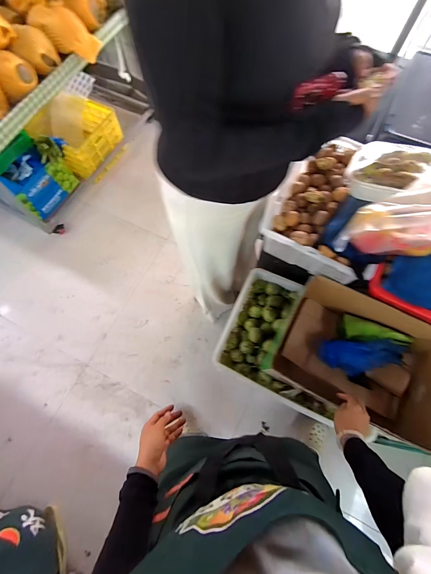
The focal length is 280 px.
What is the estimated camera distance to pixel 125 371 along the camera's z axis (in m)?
1.383

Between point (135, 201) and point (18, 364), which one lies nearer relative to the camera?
point (18, 364)

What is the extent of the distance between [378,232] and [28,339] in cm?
161.2

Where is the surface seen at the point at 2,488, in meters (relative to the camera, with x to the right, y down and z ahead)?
(-0.886, 0.835, 1.186)

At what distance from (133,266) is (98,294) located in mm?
245

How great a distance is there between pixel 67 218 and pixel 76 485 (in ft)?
4.516

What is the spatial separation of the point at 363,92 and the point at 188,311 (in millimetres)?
1168

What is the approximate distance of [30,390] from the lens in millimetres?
1355

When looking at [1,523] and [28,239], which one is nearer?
[1,523]

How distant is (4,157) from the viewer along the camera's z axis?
1500mm

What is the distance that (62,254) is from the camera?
5.332 ft

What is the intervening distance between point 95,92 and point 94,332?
1.666m

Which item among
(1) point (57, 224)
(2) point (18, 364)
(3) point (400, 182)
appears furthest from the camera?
(1) point (57, 224)

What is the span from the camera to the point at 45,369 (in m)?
1.399

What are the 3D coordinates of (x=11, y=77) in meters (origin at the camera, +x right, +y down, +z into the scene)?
(-0.764, -0.784, 1.047)

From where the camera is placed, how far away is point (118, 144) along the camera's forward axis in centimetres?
172.3

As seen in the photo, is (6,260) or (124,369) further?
(6,260)

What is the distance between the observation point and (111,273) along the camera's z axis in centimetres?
158.1

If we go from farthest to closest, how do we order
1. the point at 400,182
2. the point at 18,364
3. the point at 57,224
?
the point at 57,224
the point at 18,364
the point at 400,182

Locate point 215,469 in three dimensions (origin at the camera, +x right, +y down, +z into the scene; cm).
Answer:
(0.0, 28.1, 43.7)

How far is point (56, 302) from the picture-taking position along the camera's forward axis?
4.984 ft

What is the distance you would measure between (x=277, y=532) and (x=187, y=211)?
610 mm

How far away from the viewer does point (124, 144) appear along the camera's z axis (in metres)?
1.731
